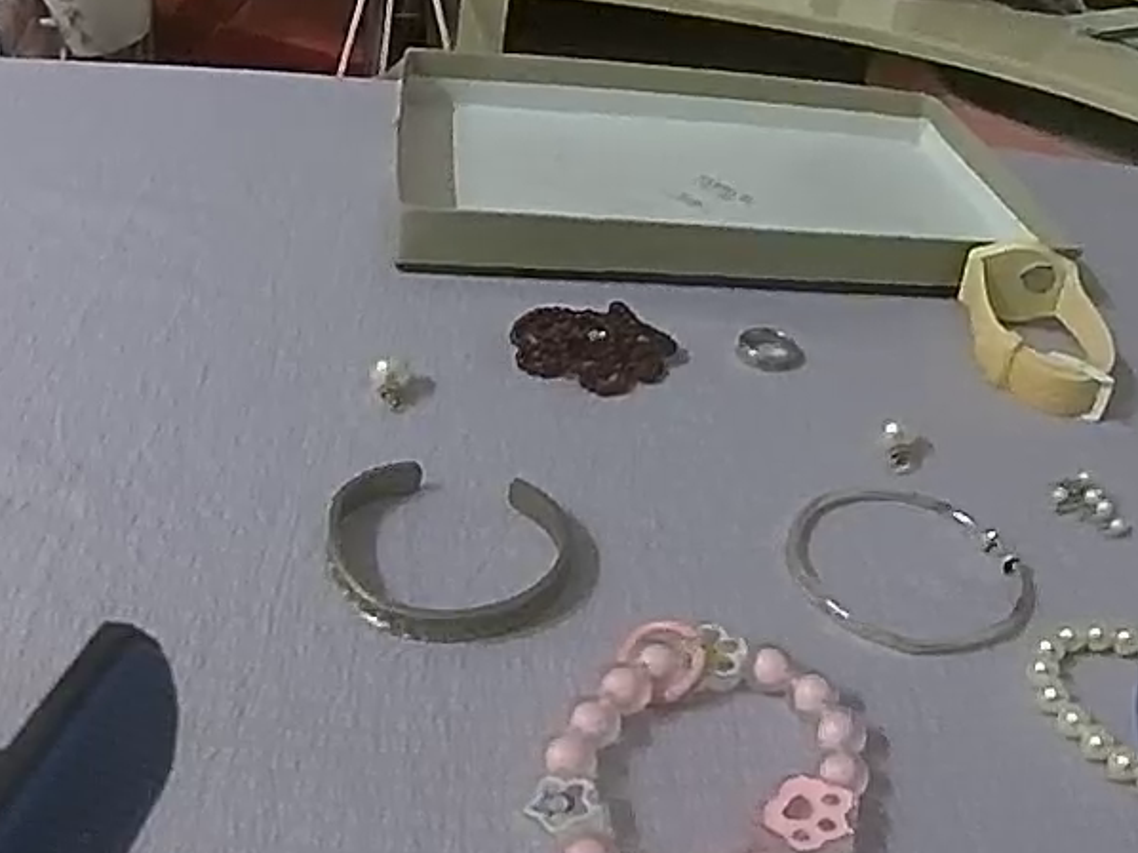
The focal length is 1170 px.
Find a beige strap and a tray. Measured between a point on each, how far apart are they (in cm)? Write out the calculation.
Beige strap: at (1009, 284), depth ≈ 47.2 cm
Tray: at (533, 164), depth ≈ 55.0 cm
Gap across the image ≈ 21.3 cm
Depth gap = 55.0 − 47.2 = 7.8 cm
Distance = √(gap across the image² + depth gap²) = √(21.3² + 7.8²) = 22.7 cm
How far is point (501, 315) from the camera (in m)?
0.428
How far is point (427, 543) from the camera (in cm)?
31.8
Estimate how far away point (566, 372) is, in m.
0.401
